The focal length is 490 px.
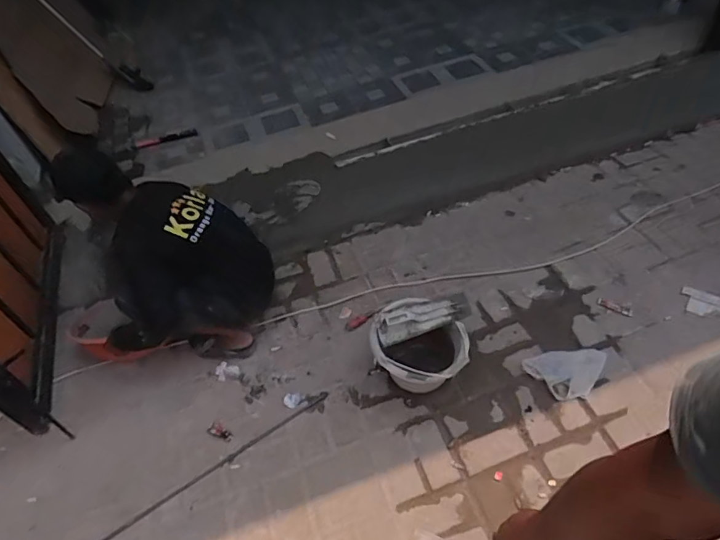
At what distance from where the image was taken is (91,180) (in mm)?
1492

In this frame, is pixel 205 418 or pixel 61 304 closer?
pixel 205 418

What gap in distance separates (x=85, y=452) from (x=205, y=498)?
463 millimetres

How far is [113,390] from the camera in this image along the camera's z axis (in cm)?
174.9

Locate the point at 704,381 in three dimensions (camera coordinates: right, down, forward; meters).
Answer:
(0.213, 0.069, 0.292)

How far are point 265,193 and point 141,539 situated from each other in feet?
4.604

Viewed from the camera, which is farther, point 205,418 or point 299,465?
point 205,418

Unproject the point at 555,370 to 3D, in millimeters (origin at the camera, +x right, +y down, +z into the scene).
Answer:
(622, 318, 1531)

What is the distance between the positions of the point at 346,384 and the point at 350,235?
75.7cm

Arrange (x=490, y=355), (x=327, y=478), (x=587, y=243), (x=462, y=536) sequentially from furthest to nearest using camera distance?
(x=587, y=243) → (x=490, y=355) → (x=327, y=478) → (x=462, y=536)

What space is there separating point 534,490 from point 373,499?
0.445m

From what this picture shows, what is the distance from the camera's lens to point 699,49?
2193mm

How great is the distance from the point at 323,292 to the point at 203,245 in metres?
0.557

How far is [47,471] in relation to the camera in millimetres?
1603

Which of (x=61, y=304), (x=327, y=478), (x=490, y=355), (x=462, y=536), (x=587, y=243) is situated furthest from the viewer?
(x=61, y=304)

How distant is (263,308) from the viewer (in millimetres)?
1875

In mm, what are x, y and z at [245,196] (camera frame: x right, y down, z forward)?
(-517, -331, 2276)

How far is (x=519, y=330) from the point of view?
65.30 inches

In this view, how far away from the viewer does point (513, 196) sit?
2.045m

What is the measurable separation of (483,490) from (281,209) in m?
1.477

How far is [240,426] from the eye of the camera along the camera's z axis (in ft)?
5.260

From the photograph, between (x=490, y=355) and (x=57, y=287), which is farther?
(x=57, y=287)

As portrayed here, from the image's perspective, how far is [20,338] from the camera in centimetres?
160.0
